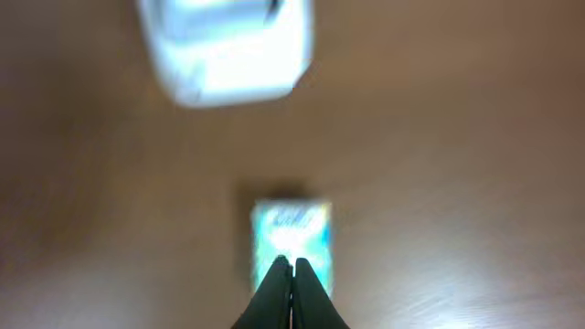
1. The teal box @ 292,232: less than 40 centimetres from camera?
yep
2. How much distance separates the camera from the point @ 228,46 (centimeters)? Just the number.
17.4
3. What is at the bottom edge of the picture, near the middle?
dark gripper fingertips
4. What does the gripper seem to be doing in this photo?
reaching for a small pale blue-green object
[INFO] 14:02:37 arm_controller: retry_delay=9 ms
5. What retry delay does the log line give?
9 ms
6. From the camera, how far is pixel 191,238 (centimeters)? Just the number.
23.5
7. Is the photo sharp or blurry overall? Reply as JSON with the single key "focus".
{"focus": "blurry"}
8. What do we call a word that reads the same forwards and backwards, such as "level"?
A word that reads the same in both directions is called a palindrome.
